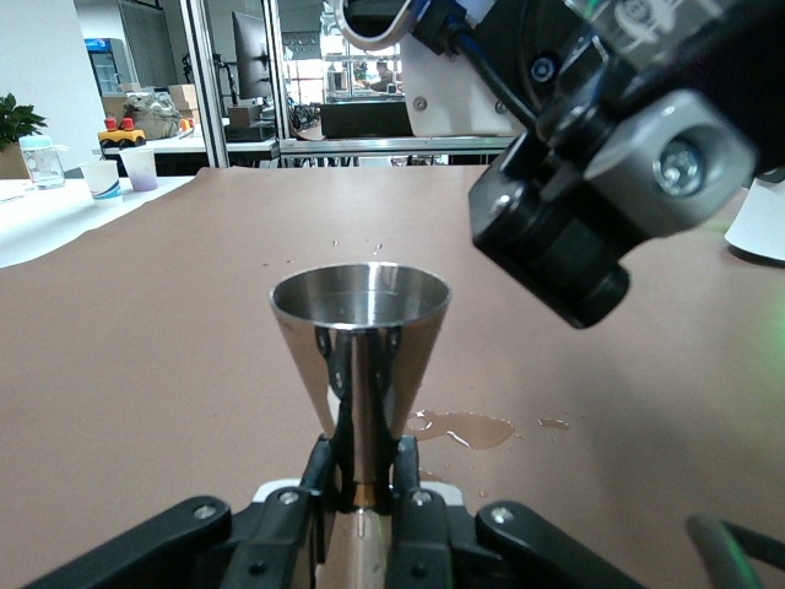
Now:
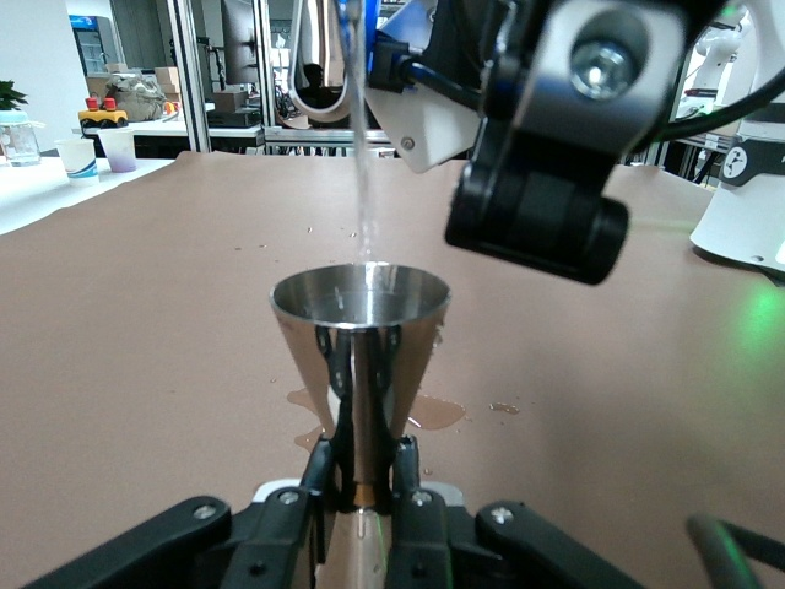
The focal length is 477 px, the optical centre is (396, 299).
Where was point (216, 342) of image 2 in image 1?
[253, 363]
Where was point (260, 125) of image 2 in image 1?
[275, 138]
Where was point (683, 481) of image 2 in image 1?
[752, 499]
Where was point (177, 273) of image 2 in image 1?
[207, 292]
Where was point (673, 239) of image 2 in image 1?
[708, 240]
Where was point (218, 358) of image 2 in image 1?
[258, 379]
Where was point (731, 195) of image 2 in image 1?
[768, 193]
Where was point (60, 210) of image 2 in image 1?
[88, 232]
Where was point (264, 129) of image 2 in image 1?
[279, 142]
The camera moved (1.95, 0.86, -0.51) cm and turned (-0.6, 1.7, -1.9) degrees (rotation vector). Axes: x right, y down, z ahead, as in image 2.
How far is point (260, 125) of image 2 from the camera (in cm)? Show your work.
Match in image 1: (275, 138)
Lens distortion: small
With the camera's turn undone = (275, 138) rotated by (0.6, -1.7, 1.9) degrees = (265, 127)
Parallax in x = 265 - 260 = 5 px, too small to triangulate
Depth by eye ≈ 180.2 cm
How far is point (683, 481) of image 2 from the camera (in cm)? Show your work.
Match in image 1: (752, 499)
Lens distortion: small
With the camera's turn undone = (752, 499) rotated by (0.6, -1.7, 1.9) degrees = (722, 500)
Parallax in x = 722 - 683 = 39 px
Pixels from centre = 722 - 396 = 326 px
Depth = (focal length × move right - pixels from centre × move ahead) / parallax = (477 × 1.95 - 326 × (-0.51)) / 39 = (930.15 - (-166.26)) / 39 = 1096.41 / 39 = 28.1 cm
